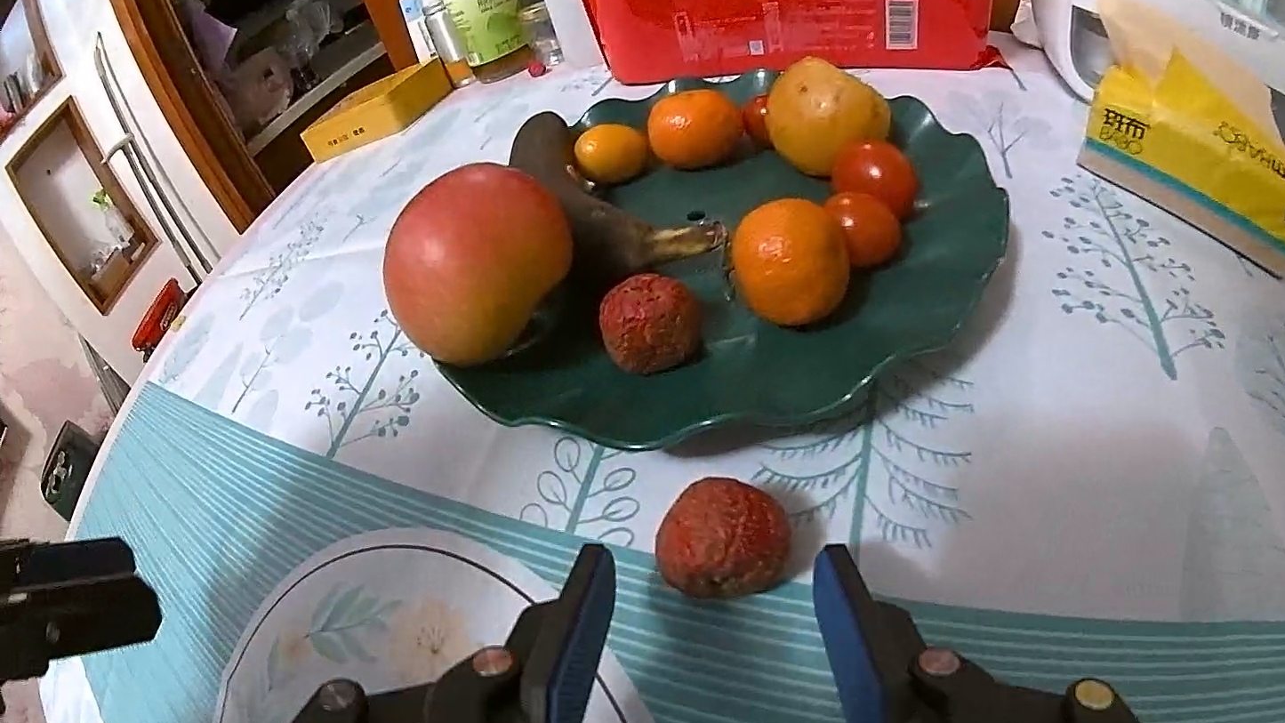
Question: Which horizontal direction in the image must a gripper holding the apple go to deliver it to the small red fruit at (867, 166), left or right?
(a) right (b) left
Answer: (a)

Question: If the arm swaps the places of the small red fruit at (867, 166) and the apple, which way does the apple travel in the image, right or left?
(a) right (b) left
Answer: (a)

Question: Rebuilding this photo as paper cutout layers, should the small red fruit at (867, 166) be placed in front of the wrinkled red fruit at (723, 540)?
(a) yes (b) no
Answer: (b)

